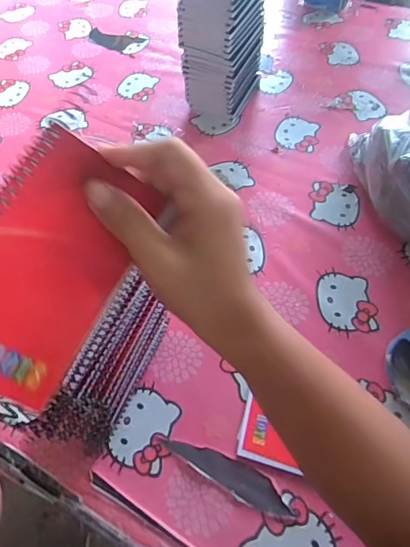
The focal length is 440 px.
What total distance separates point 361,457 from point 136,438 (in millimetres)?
285

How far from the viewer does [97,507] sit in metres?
0.483

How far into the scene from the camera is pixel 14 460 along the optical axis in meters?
0.504

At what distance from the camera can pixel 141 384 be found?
0.543 meters

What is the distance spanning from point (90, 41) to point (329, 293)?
28.91 inches

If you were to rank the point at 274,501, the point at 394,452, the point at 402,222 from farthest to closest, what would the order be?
the point at 402,222
the point at 274,501
the point at 394,452

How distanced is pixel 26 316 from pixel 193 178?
0.112 metres

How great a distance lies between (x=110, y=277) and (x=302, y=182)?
50.1 centimetres

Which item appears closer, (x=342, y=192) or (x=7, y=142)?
(x=342, y=192)

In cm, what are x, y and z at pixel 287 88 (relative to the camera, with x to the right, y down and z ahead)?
(15.8, -35.9, 79.6)

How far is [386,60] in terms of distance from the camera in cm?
83.4

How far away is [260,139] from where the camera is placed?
728 mm

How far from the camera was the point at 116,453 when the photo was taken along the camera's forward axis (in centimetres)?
50.8

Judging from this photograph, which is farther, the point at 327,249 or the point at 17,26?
the point at 17,26

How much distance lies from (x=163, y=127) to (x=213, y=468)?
0.530 metres

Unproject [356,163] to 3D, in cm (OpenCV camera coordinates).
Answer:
(23.9, -17.9, 67.8)

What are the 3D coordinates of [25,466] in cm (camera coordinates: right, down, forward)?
(-19.2, 19.8, 50.2)

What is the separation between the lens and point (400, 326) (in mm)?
563

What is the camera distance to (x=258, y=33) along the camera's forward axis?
0.683m

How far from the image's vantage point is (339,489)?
0.311 m

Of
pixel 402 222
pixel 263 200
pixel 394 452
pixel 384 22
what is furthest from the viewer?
pixel 384 22

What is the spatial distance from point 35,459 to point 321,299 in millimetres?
380
